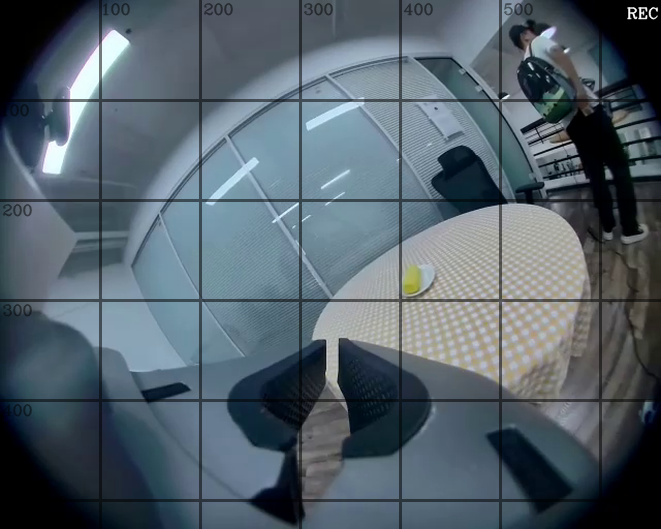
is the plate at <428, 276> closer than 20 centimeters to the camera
No

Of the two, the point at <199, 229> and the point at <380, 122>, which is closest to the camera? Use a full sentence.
Of the point at <380, 122> and the point at <199, 229>, the one nearer the lens is the point at <380, 122>.

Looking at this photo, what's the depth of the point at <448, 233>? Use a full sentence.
Measured from the camera, the point at <448, 233> is 60.8 centimeters away.

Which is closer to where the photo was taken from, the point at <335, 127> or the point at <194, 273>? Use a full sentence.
Comparing how far the point at <335, 127> and the point at <194, 273> are from the camera, the nearer is the point at <335, 127>.

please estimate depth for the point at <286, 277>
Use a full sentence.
The range from the camera to the point at <286, 277> is 117.1 centimeters.

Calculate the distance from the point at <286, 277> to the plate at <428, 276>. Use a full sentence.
The Euclidean distance from the point at <286, 277> to the plate at <428, 276> measures 97.6 centimeters.

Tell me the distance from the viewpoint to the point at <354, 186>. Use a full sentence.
Along the camera's viewing axis, the point at <354, 186> is 107.1 centimeters out.

